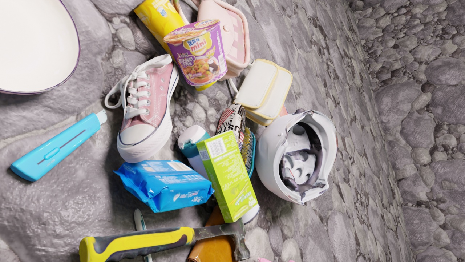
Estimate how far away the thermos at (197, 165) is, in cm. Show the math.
Edge pixels: (185, 129), (250, 221)
Real size across the line of sight ≈ 22.9 cm
Apparent size = √((250 - 185)² + (221 - 129)²) = 113 px
Focal length ≈ 330 px
Distance = focal length · real size / apparent size = 330 · 22.9 / 113 = 66.9 cm
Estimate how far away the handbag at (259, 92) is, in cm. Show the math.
Edge pixels: (276, 64), (249, 119)
Real size across the line of sight ≈ 16.0 cm
Apparent size = √((276 - 249)² + (119 - 64)²) = 61 px
Distance = focal length · real size / apparent size = 330 · 16.0 / 61 = 86.6 cm
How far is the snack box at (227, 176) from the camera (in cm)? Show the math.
Edge pixels: (213, 137), (242, 220)
Real size across the line of sight ≈ 16.7 cm
Apparent size = √((242 - 213)² + (220 - 137)²) = 88 px
Distance = focal length · real size / apparent size = 330 · 16.7 / 88 = 62.6 cm
